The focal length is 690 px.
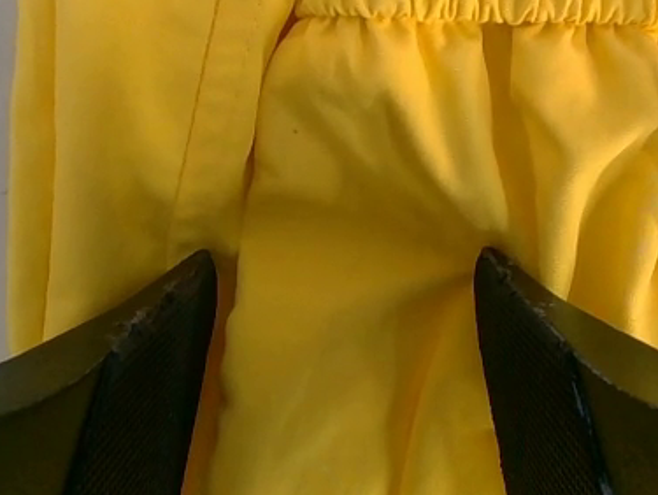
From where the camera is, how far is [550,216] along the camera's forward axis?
0.137m

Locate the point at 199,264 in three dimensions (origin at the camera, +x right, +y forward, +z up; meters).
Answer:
(-0.026, 0.136, -0.003)

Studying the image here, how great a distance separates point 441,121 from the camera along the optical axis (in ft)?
0.435

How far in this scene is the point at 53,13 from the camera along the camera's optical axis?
11.9 cm

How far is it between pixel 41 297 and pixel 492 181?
90 mm

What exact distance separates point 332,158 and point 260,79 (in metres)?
0.020

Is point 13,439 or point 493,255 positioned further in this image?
point 493,255

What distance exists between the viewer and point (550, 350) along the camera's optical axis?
97mm

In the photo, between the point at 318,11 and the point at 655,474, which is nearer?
the point at 655,474

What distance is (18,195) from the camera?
126 mm

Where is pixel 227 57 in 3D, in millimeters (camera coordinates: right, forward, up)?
(-19, 125, 36)

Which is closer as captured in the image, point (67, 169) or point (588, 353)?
point (588, 353)

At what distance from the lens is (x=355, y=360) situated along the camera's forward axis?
13.9cm

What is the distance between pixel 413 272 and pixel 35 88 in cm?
8.0

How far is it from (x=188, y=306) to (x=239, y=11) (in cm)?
5.6

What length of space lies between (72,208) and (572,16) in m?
0.105

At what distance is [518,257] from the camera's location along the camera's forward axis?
0.463 ft

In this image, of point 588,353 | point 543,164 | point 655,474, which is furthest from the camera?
point 543,164

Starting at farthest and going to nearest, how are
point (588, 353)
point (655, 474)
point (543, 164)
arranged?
point (543, 164) > point (588, 353) > point (655, 474)

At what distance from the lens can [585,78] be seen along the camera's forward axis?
0.138 m

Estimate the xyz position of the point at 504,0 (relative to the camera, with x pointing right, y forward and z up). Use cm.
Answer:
(3.5, 13.2, 4.9)

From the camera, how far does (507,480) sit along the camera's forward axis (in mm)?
125

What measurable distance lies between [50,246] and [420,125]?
7.4 centimetres
